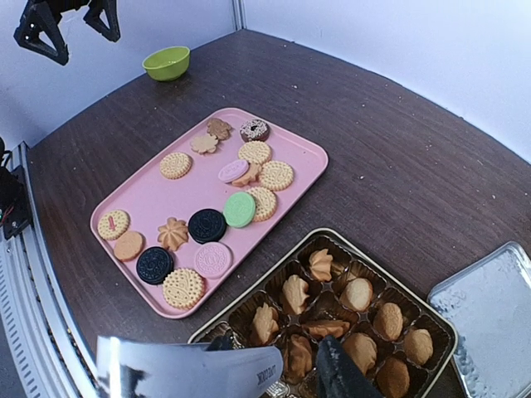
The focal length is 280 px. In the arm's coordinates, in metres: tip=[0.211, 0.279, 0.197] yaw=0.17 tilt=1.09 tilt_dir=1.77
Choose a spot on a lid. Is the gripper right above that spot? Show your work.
Lid: pixel (490, 307)
Where the gripper would land: (283, 369)
Offset right in the image: about 0.254 m
Offset up in the image: about 0.035 m
Image right, in the arm's axes = (cos(yaw), sin(yaw)) = (cos(0.17), sin(0.17)) = (0.986, 0.169)
Image up, in the arm's axes = (-sin(yaw), cos(yaw)) = (-0.169, 0.986)
Move = offset right * image right + offset up * image up = 0.254 * (0.986, 0.169) + 0.035 * (-0.169, 0.986) = (0.245, 0.077) m
Target = tip + move = (0.211, 0.279) + (0.245, 0.077) = (0.456, 0.356) m
Distance to move = sqrt(0.245^2 + 0.077^2) = 0.257 m
Lined up (within 0.02 m)? 0.257 >= 0.02, so no
